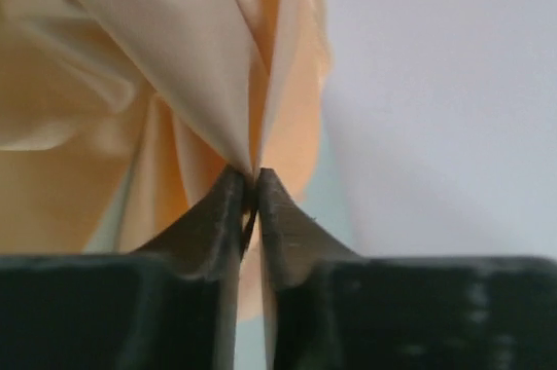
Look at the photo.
Q1. Left or right: which way must the jaws travel to line up with the cloth at [69, 21]?
A1. left

Q2. What's the along-axis gap between the gripper tips and the cloth at [69, 21]?
A2. roughly 1.4 in

